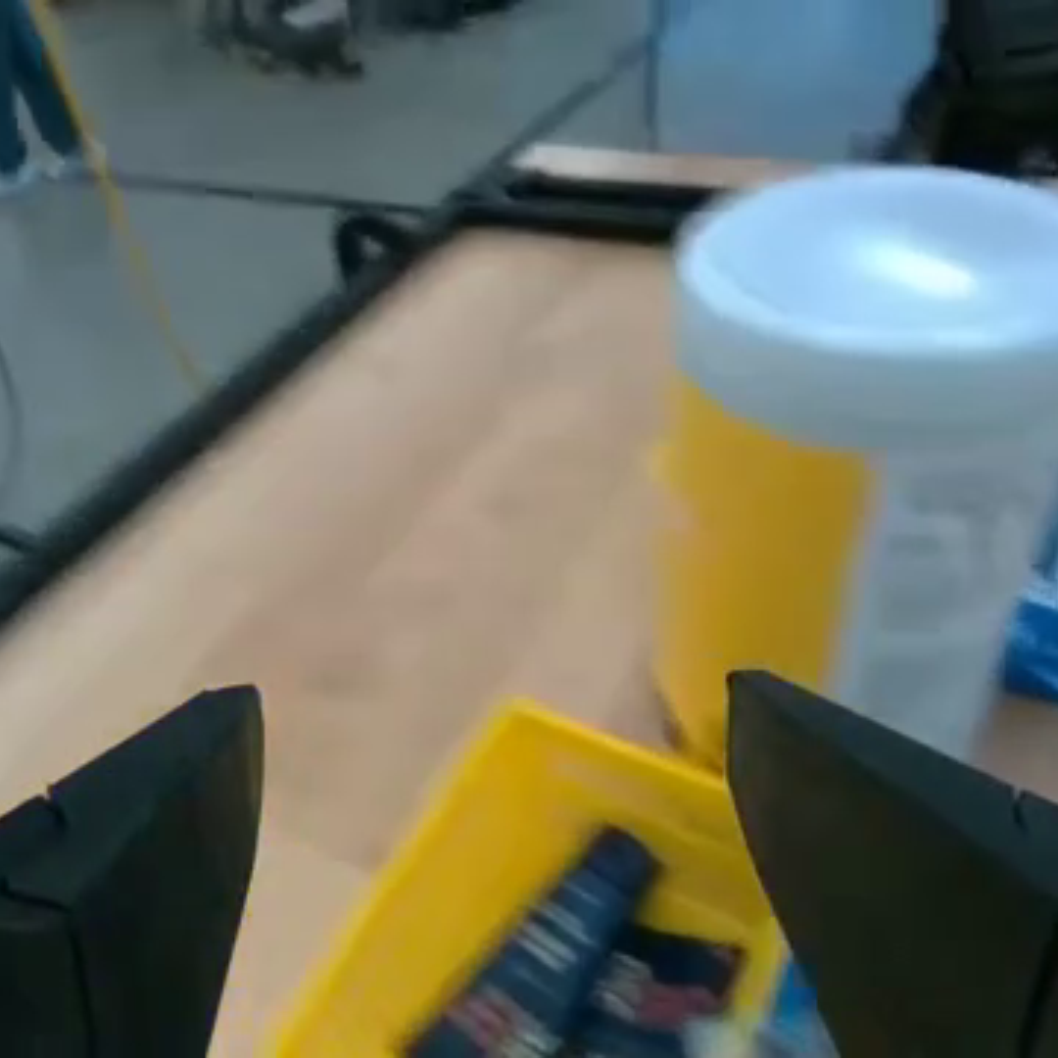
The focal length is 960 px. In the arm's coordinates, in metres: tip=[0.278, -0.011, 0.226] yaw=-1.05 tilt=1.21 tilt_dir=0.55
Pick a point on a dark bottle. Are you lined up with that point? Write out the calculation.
Dark bottle: at (515, 1012)
Spot straight below the gripper: below the image
Gap right in the image ~ 0.008 m
Gap up in the image ~ 0.060 m
Image right, in the arm's axes = (cos(yaw), sin(yaw)) = (cos(-1.05), sin(-1.05)) = (0.498, -0.867)
Image up, in the arm's axes = (-sin(yaw), cos(yaw)) = (0.867, 0.498)
Move = gap right * image right + gap up * image up = 0.008 * (0.498, -0.867) + 0.060 * (0.867, 0.498) = (0.056, 0.023) m
New position = tip + move = (0.278, -0.011) + (0.056, 0.023) = (0.334, 0.012) m
Distance to move = sqrt(0.056**2 + 0.023**2) = 0.061 m
Lined up (within 0.02 m)? 0.061 >= 0.02, so no
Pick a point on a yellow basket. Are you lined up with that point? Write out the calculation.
Yellow basket: at (548, 780)
Spot straight below the gripper: below the image
Gap right in the image ~ 0.026 m
Gap up in the image ~ 0.136 m
Image right, in the arm's axes = (cos(yaw), sin(yaw)) = (cos(-1.05), sin(-1.05)) = (0.498, -0.867)
Image up, in the arm's axes = (-sin(yaw), cos(yaw)) = (0.867, 0.498)
Move = gap right * image right + gap up * image up = 0.026 * (0.498, -0.867) + 0.136 * (0.867, 0.498) = (0.131, 0.045) m
New position = tip + move = (0.278, -0.011) + (0.131, 0.045) = (0.409, 0.034) m
Distance to move = sqrt(0.131**2 + 0.045**2) = 0.139 m
Lined up (within 0.02 m)? 0.139 >= 0.02, so no
